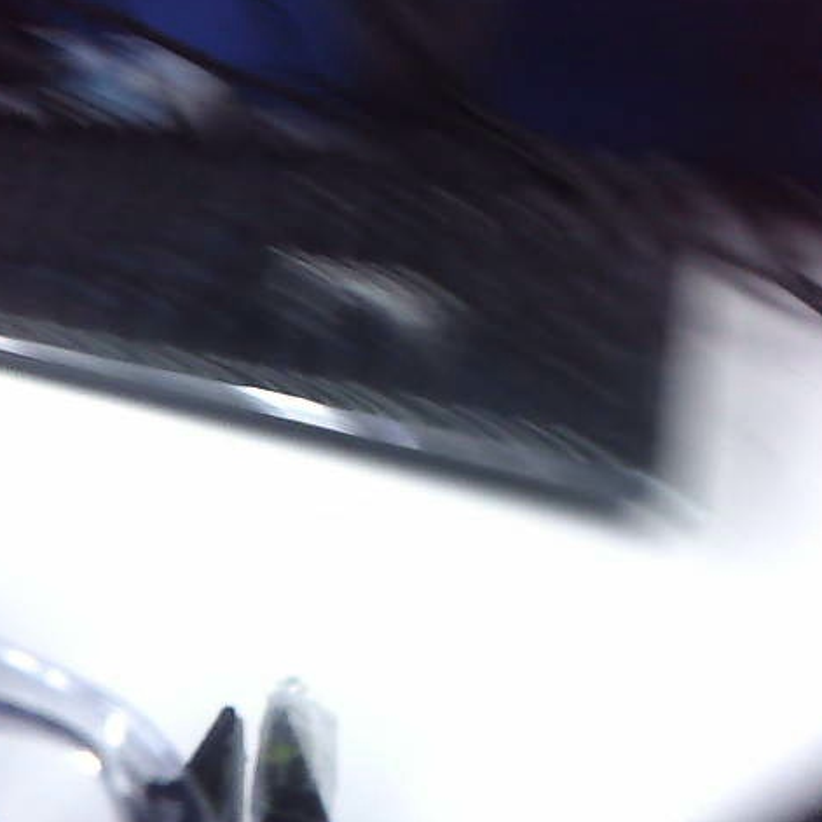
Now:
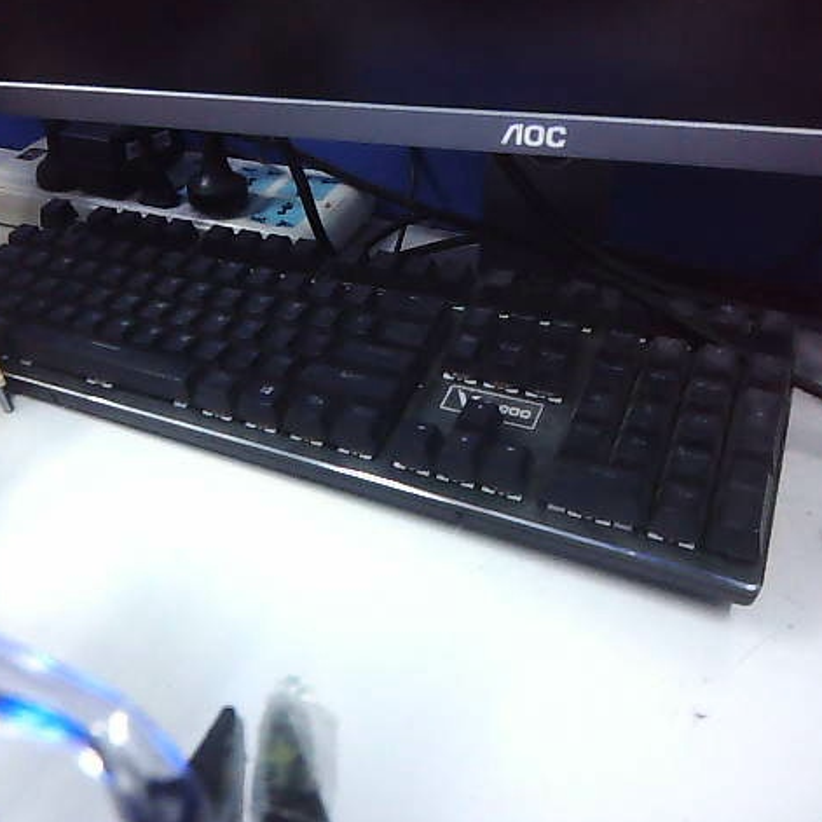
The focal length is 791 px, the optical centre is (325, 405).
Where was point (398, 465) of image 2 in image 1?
[272, 379]
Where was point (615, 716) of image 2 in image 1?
[525, 668]
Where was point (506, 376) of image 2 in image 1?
[399, 269]
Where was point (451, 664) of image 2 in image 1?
[327, 615]
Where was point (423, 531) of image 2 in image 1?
[301, 459]
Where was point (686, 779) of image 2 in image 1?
[612, 742]
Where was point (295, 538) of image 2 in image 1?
[145, 473]
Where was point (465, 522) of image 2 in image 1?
[349, 445]
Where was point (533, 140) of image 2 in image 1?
out of view
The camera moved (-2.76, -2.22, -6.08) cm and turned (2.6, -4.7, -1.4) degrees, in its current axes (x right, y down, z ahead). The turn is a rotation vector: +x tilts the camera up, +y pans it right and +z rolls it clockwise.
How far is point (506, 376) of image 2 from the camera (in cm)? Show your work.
In image 1: (399, 269)
Lens distortion: small
With the camera's turn undone = (399, 269) rotated by (-2.6, 4.7, 1.4) degrees = (467, 307)
Shift in y = 307 - 376 = -69 px
Pixels from centre = 307 - 405 = -98 px
Depth = (focal length * move down - pixels from centre * move ahead) / shift = (791 * (-2.22) - (-98) * (-6.08)) / (-69) = (-1756.02 - 595.84) / (-69) = -2351.86 / (-69) = 34.1 cm
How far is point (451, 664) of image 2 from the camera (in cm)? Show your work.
In image 1: (327, 615)
Lens distortion: small
With the camera's turn undone = (327, 615) rotated by (-2.6, 4.7, 1.4) degrees = (387, 655)
Shift in x = 387 - 451 = -64 px
Pixels from centre = 387 - 325 = 62 px
Depth = (focal length * move right - pixels from centre * move ahead) / shift = (791 * (-2.76) - 62 * (-6.08)) / (-64) = (-2183.16 - (-376.96)) / (-64) = -1806.2 / (-64) = 28.2 cm
